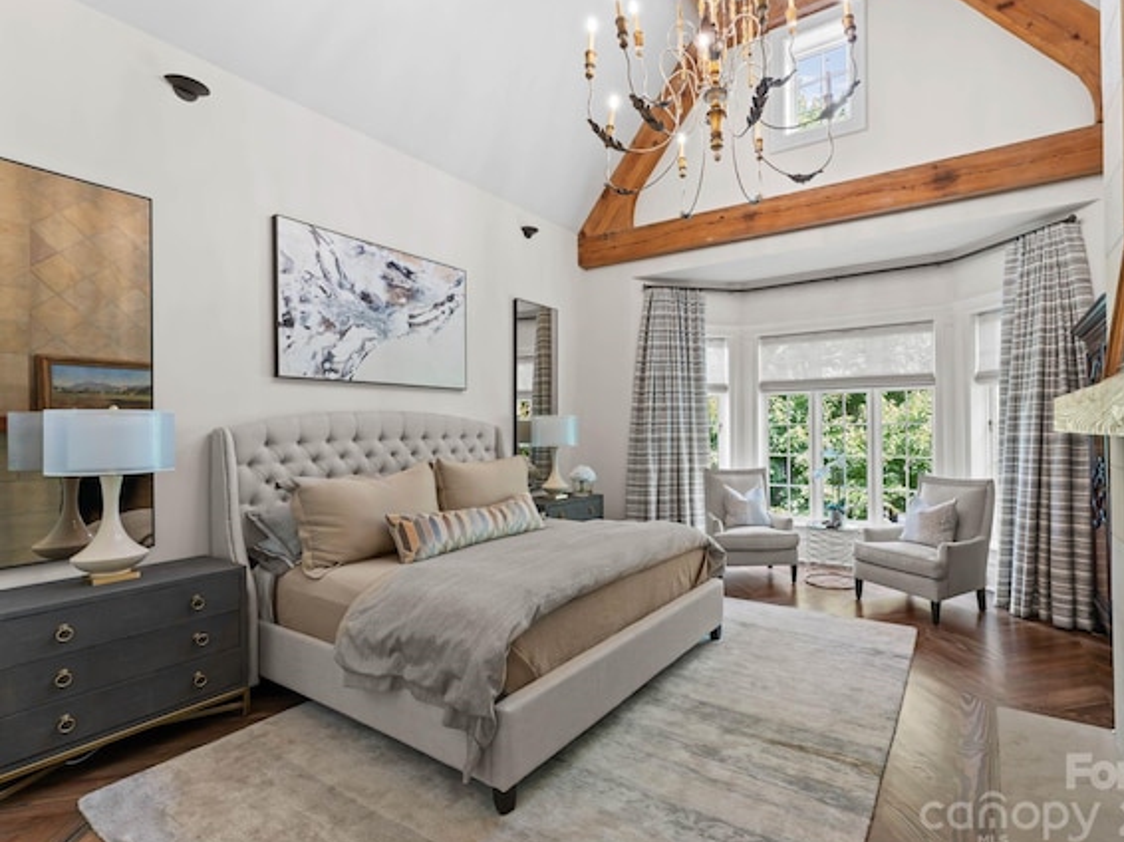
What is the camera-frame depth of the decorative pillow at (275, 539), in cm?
285.2
